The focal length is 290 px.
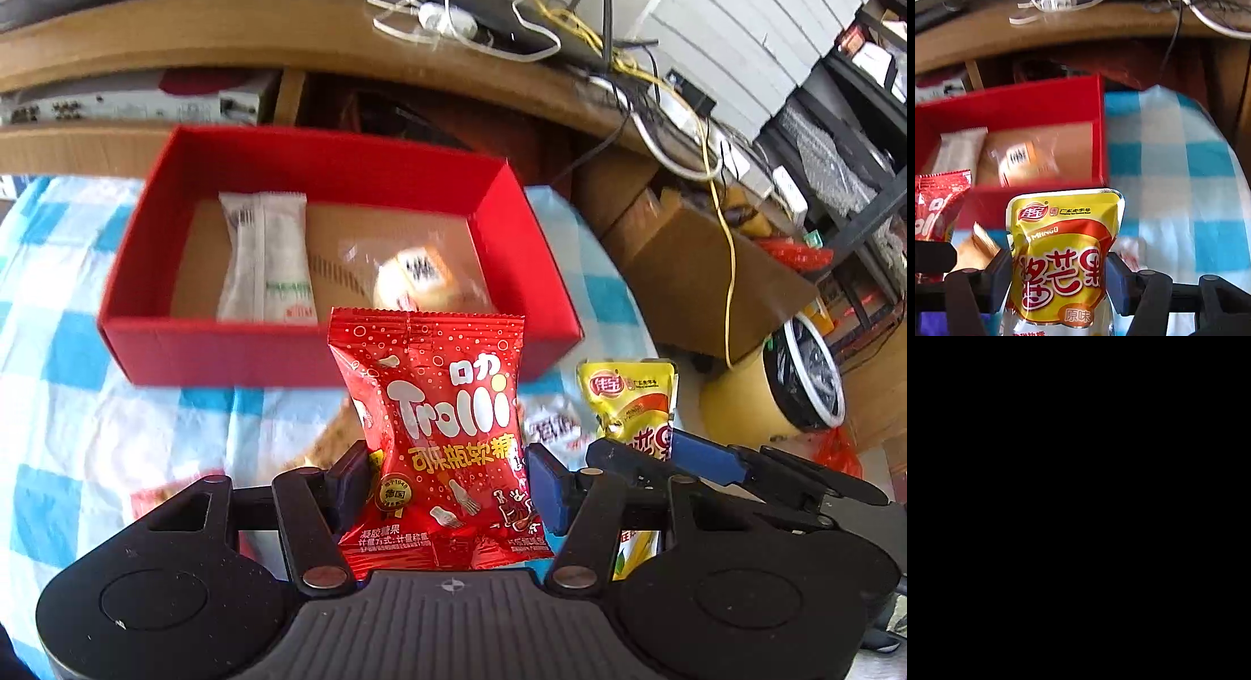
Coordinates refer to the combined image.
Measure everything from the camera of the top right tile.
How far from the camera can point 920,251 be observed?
12.3 cm

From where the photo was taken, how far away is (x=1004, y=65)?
467 mm

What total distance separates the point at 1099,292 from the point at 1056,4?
43.0 centimetres

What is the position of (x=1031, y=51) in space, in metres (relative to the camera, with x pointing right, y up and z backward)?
(-0.082, 0.194, -0.457)

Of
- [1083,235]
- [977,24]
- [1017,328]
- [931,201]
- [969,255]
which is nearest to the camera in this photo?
[1017,328]

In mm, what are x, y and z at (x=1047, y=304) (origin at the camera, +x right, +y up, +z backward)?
(-16, -62, -123)

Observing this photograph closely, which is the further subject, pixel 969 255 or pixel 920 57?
pixel 920 57

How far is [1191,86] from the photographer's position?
0.500 metres

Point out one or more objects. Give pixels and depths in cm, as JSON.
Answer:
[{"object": "desk", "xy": [1183, 200], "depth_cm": 29.4}, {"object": "yellow mango pouch", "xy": [1062, 254], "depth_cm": 13.5}]

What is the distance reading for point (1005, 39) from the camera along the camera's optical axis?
351mm

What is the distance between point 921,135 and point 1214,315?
446 millimetres

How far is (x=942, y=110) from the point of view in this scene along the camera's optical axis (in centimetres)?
39.6

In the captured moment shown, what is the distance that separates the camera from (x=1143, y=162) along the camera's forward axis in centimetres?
34.0

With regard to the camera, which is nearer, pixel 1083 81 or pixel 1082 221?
pixel 1082 221

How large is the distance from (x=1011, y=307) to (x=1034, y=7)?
480mm

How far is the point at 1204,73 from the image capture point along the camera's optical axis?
0.511 m

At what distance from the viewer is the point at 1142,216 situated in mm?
289

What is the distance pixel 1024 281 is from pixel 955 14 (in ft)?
2.146
